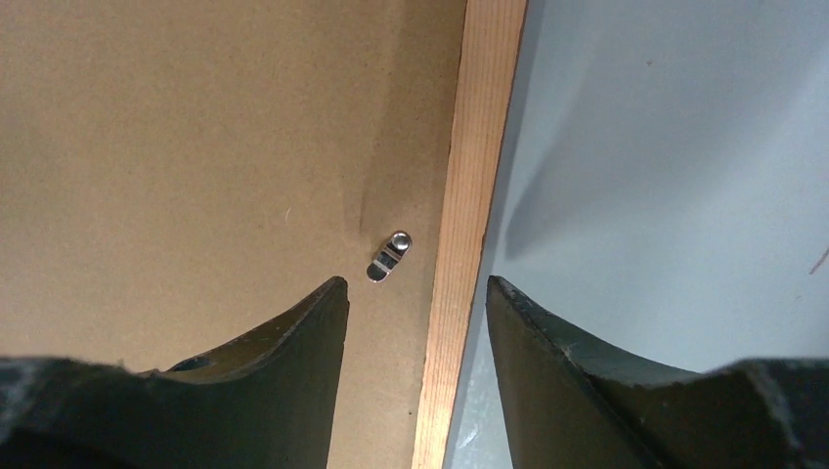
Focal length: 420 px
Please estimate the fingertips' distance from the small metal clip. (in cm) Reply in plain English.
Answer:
The fingertips are 1.8 cm from the small metal clip.
